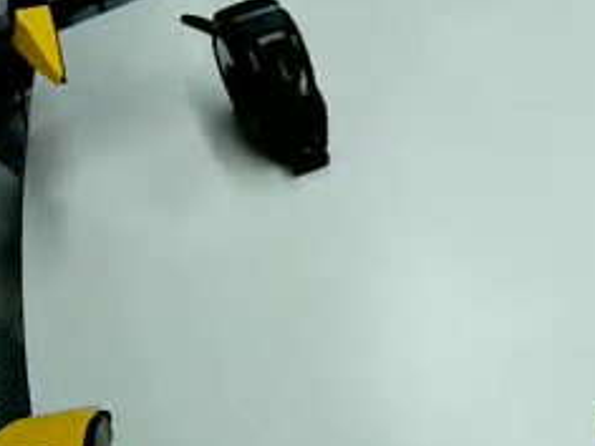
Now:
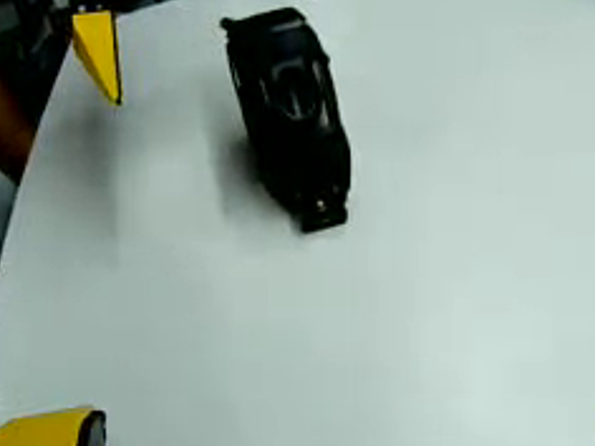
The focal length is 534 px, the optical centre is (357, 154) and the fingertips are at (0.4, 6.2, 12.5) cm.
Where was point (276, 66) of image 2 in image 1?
[262, 39]
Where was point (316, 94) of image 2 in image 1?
[297, 60]
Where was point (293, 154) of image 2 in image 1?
[279, 116]
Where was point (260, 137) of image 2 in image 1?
[248, 106]
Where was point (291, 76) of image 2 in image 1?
[277, 46]
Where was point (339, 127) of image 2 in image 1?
[315, 88]
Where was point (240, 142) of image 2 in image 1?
[227, 114]
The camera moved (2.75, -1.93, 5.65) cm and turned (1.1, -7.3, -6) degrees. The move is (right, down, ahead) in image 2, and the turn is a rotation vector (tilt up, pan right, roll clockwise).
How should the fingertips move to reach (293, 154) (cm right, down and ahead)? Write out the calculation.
In image 1: (279, 116)
Lens distortion: small
With the camera's turn undone = (279, 116) rotated by (-1.1, 7.3, 6) degrees = (351, 122)
Shift in x = 351 - 293 = 58 px
Pixels from centre = 351 - 357 = -6 px
Depth = (focal length * move right - pixels from centre * move ahead) / shift = (534 * 2.75 - (-6) * 5.65) / 58 = (1468.5 - (-33.9)) / 58 = 1502.4 / 58 = 25.9 cm
Right of the camera = (x - centre x) * depth / focal length = (293 - 357) * 25.9 / 534 = -3.1 cm
Down from the camera = (y - centre y) * depth / focal length = (154 - 154) * 25.9 / 534 = 0.0 cm
Offset = (right, down, depth) - fingertips = (-3.1, 0.0, 25.9) - (0.4, 6.2, 12.5) = (-3.5, -6.2, 13.4) cm
Between the fingers? no
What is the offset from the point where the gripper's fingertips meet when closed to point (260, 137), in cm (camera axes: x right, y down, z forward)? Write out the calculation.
In image 1: (248, 106)
Lens distortion: small
With the camera's turn undone = (248, 106) rotated by (-1.1, 7.3, 6) degrees = (322, 110)
Shift in x = 322 - 260 = 62 px
Pixels from centre = 322 - 357 = -35 px
Depth = (focal length * move right - pixels from centre * move ahead) / shift = (534 * 2.75 - (-35) * 5.65) / 62 = (1468.5 - (-197.75)) / 62 = 1666.25 / 62 = 26.9 cm
Right of the camera = (x - centre x) * depth / focal length = (260 - 357) * 26.9 / 534 = -4.9 cm
Down from the camera = (y - centre y) * depth / focal length = (137 - 154) * 26.9 / 534 = -0.9 cm
Offset = (right, down, depth) - fingertips = (-4.9, -0.9, 26.9) - (0.4, 6.2, 12.5) = (-5.3, -7.1, 14.4) cm
Between the fingers? no
